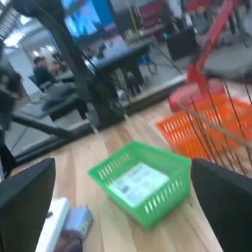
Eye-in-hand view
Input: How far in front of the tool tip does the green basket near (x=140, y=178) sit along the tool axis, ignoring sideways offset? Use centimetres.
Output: 24
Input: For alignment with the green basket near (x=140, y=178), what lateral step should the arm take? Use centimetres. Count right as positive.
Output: 5
